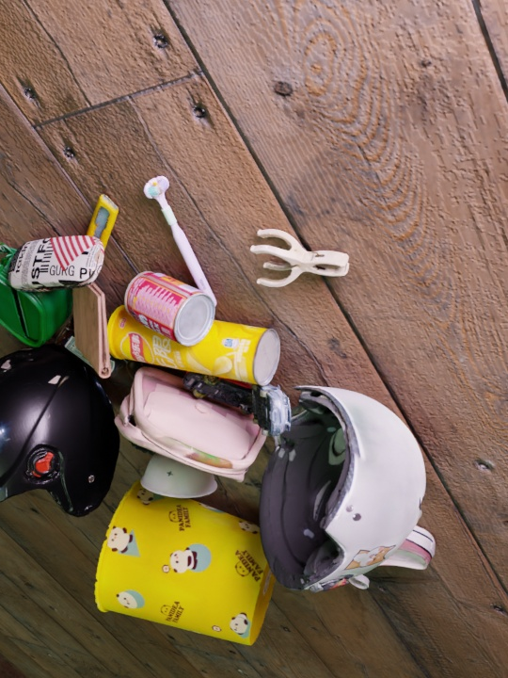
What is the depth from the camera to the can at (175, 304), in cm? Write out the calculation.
Edges: (127, 286), (210, 327)
Physical size across the line of sight ≈ 11.0 cm
Size in the image = √((210 - 127)² + (327 - 286)²) = 93 px
Focal length ≈ 860 px
Distance from the camera = focal length × physical size / size in the image = 860 × 11.0 / 93 = 101.7 cm
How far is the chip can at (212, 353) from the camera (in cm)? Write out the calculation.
Edges: (107, 330), (280, 358)
Physical size across the line of sight ≈ 21.7 cm
Size in the image = √((280 - 107)² + (358 - 330)²) = 175 px
Distance from the camera = focal length × physical size / size in the image = 860 × 21.7 / 175 = 106.6 cm
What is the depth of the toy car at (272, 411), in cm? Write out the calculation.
Edges: (272, 385), (272, 437)
Physical size across the line of sight ≈ 6.2 cm
Size in the image = 437 - 385 = 52 px
Distance from the camera = focal length × physical size / size in the image = 860 × 6.2 / 52 = 102.5 cm
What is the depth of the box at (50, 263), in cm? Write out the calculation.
Edges: (9, 267), (104, 258)
Physical size across the line of sight ≈ 11.6 cm
Size in the image = √((104 - 9)² + (267 - 258)²) = 95 px
Distance from the camera = focal length × physical size / size in the image = 860 × 11.6 / 95 = 105.0 cm
